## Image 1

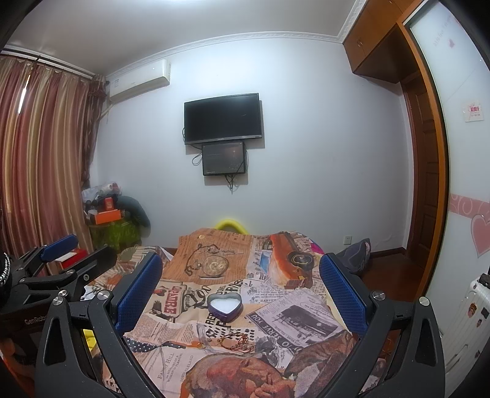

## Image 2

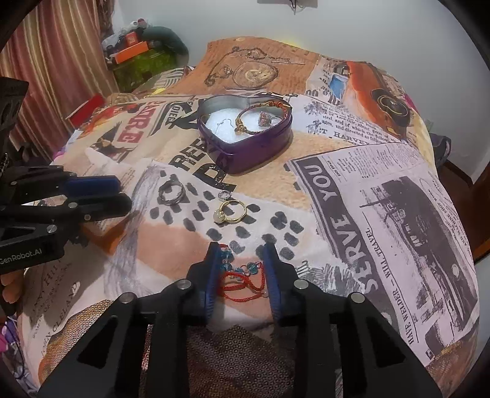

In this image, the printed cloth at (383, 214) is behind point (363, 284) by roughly 0.03 meters.
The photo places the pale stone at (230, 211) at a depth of 0.14 meters.
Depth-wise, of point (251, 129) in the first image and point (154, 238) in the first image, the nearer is point (251, 129) in the first image.
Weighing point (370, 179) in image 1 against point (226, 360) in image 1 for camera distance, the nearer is point (226, 360) in image 1.
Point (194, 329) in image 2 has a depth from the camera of 0.08 meters.
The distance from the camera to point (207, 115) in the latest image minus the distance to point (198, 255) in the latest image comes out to 0.07 meters.
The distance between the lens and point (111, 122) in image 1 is 1.82 meters.
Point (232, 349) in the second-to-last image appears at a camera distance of 0.32 meters.
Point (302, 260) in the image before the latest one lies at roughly 0.87 meters from the camera.
